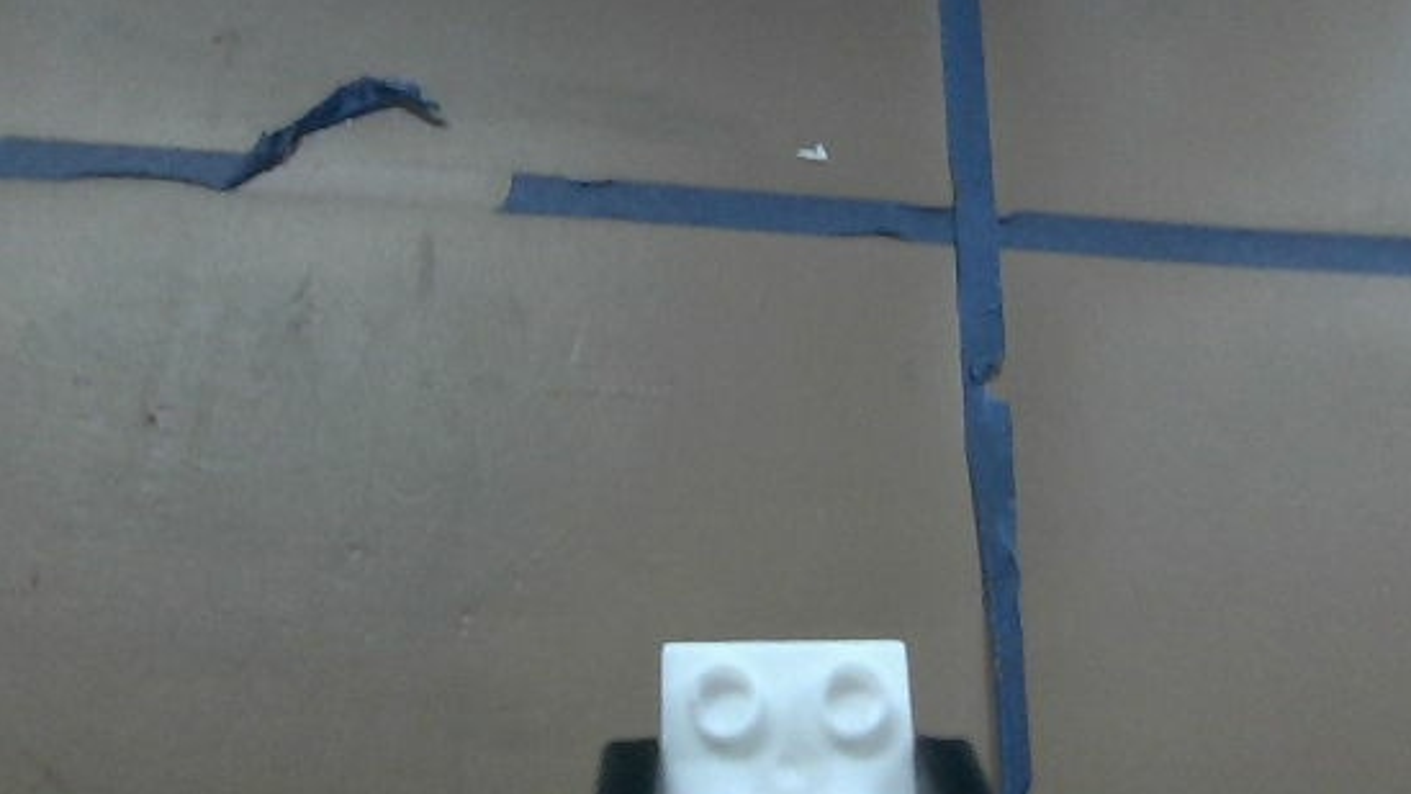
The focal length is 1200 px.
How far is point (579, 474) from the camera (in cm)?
23.8
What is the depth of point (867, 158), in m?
0.271
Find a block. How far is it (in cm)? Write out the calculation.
Position in the image: (787, 782)
Edges: (661, 776), (911, 773)
Apparent size = sqrt((911 - 661)^2 + (776 - 773)^2) = 250 px
Physical size: about 3.1 cm
Depth = focal length * physical size / apparent size = 1200 * 3.1 / 250 = 14.9 cm
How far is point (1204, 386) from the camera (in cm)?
25.5
